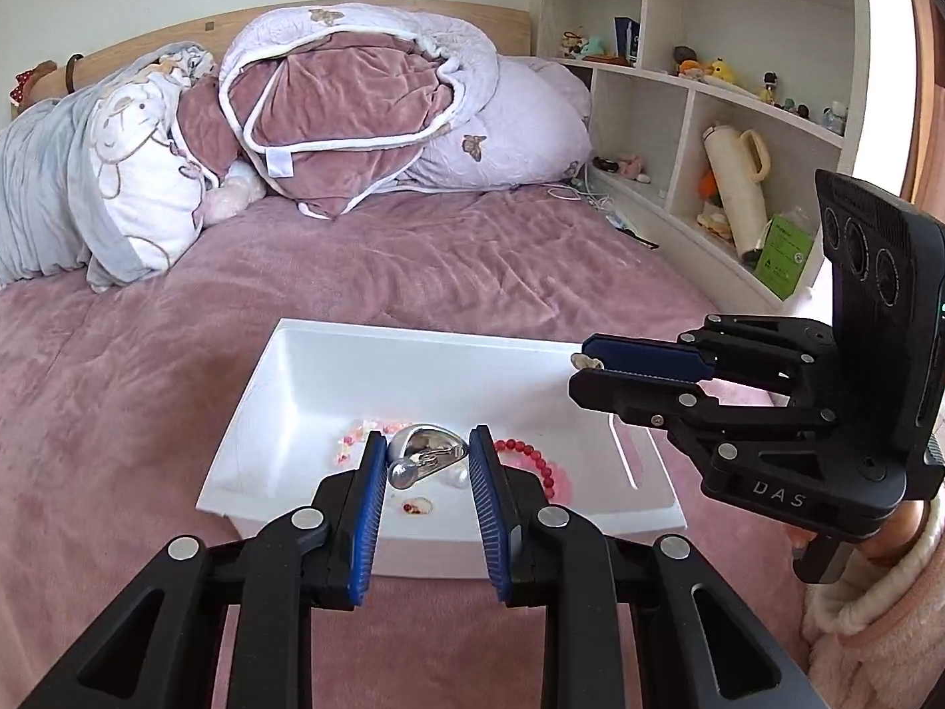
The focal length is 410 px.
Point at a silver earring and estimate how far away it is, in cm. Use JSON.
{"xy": [425, 454], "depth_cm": 13.0}
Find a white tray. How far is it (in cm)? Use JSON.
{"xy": [312, 386], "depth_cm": 35.6}
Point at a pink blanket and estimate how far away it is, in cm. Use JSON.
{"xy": [85, 413], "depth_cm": 32.3}
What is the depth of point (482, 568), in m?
0.242
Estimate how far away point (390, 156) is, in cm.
76.7
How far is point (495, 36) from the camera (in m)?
1.041
